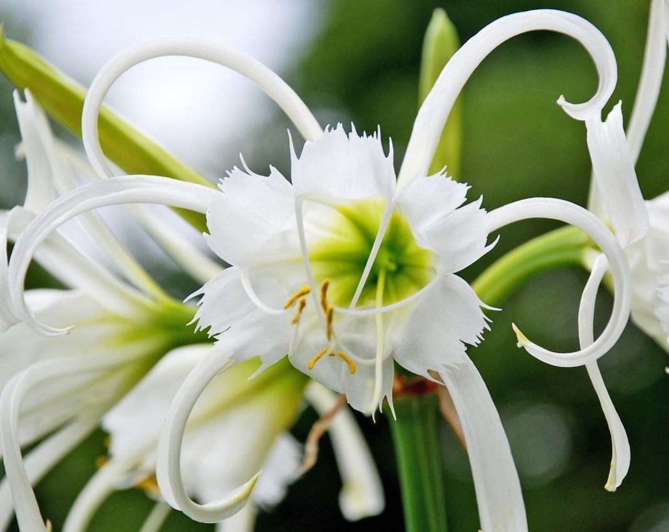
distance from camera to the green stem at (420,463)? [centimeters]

roughly 33.6 cm

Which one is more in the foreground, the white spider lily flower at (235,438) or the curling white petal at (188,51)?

the curling white petal

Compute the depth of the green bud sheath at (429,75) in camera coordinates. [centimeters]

roughly 34.1 cm

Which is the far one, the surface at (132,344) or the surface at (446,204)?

the surface at (132,344)

